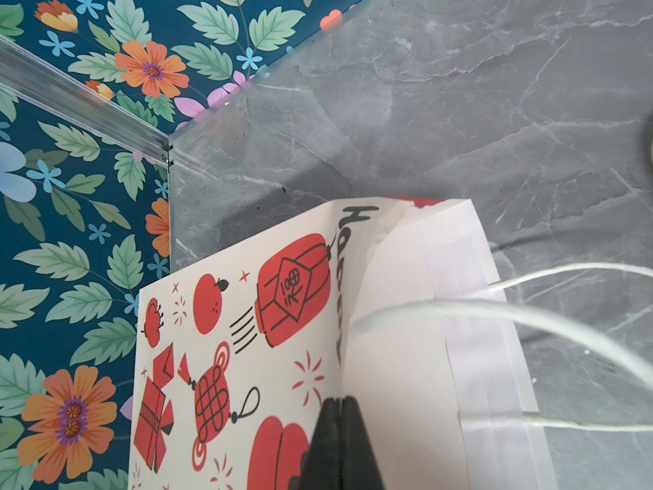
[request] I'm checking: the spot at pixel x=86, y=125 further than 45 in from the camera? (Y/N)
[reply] N.
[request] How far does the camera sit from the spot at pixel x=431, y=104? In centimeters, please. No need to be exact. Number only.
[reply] 31
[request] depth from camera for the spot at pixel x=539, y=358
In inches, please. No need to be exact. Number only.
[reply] 9
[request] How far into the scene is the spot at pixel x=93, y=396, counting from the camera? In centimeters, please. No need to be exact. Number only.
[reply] 38
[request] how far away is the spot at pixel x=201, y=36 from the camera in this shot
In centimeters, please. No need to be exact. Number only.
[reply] 41
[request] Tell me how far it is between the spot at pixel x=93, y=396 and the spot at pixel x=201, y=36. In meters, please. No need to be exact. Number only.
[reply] 0.43
